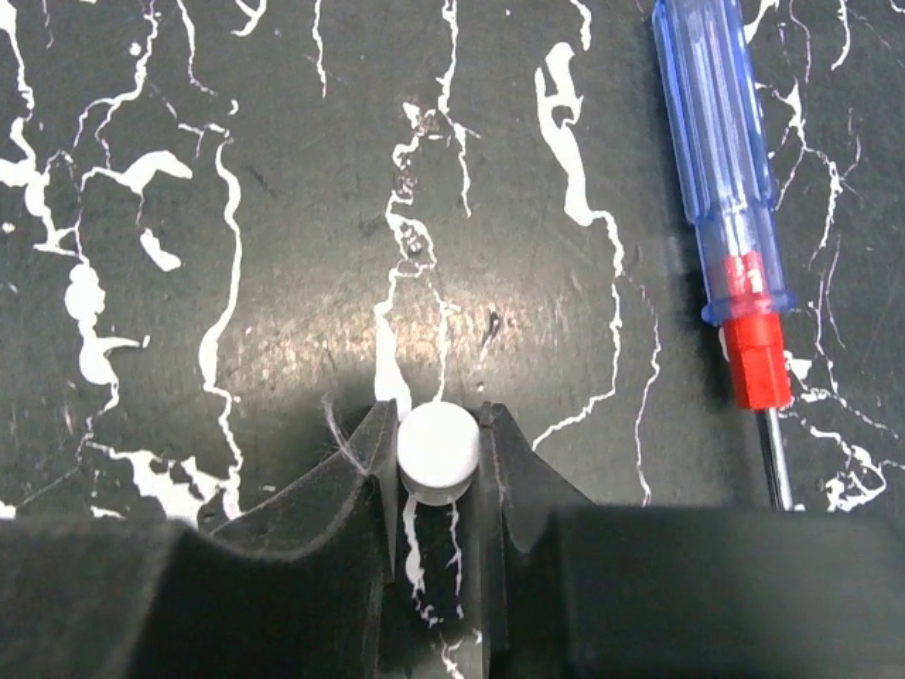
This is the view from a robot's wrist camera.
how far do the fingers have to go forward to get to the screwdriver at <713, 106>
about 7.1 centimetres
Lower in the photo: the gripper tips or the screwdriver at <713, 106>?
the gripper tips
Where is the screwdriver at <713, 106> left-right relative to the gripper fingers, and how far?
right 7.3 centimetres
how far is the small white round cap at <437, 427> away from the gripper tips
about 1.8 centimetres
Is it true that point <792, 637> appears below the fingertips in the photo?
yes
